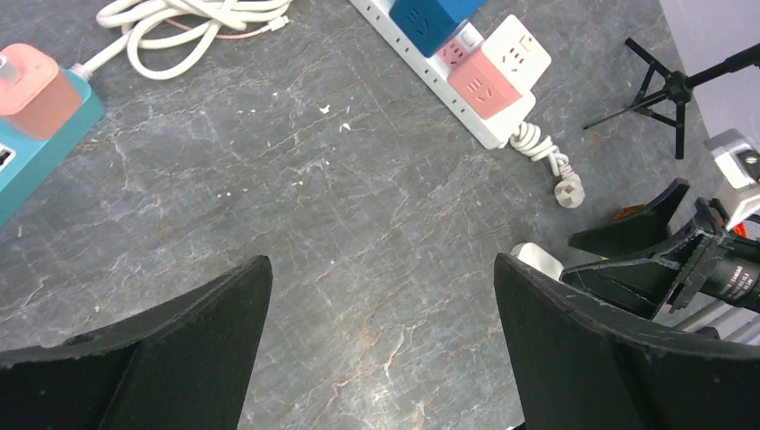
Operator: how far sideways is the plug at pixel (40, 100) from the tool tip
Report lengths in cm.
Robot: left 20.2 centimetres
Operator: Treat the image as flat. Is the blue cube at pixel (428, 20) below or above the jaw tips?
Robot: above
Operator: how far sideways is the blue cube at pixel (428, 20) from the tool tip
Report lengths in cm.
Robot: right 4.2 centimetres
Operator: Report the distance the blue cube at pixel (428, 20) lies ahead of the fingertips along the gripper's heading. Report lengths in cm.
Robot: 27.4 centimetres
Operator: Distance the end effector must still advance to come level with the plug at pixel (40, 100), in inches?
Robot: 4.7 inches
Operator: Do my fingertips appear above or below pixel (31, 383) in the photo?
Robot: above
